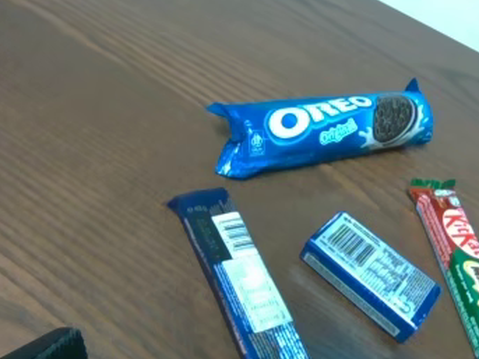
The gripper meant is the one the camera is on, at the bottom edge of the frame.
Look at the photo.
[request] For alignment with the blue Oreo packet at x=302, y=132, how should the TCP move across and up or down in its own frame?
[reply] 0.7 centimetres to the right / 2.2 centimetres down
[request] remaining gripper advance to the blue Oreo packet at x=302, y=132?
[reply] Approximately 21.7 centimetres
